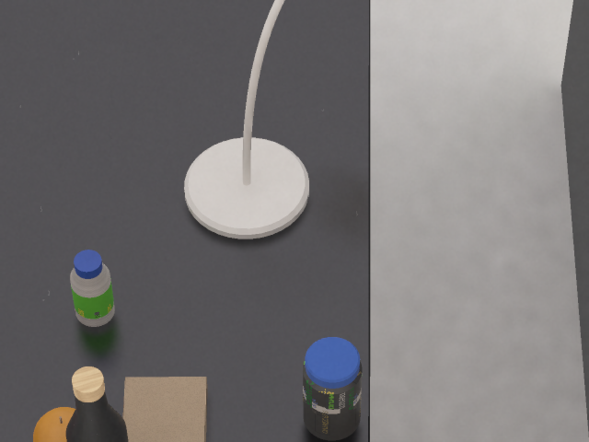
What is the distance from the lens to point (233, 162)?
2.318 metres

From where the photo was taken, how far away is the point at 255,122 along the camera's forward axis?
2.379 meters

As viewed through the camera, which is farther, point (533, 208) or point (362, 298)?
point (533, 208)

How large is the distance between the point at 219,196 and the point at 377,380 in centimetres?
88.1

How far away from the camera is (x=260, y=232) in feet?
7.412

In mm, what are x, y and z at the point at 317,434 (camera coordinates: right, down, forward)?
(25, 226, 2094)

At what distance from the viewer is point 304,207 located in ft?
7.510

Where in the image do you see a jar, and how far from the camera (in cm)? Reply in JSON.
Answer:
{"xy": [331, 389], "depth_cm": 202.5}

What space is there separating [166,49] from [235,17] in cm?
10.0

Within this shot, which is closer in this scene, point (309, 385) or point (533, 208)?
point (309, 385)

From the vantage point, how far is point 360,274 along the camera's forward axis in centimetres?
223.8

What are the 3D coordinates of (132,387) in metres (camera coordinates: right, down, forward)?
(-0.174, 0.178, 2.119)

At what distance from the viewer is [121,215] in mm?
2293

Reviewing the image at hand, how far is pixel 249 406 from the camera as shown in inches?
83.90

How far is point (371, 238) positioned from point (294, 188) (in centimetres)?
98.4

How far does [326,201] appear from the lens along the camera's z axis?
2.304m

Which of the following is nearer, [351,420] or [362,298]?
[351,420]

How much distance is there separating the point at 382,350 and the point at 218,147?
879mm
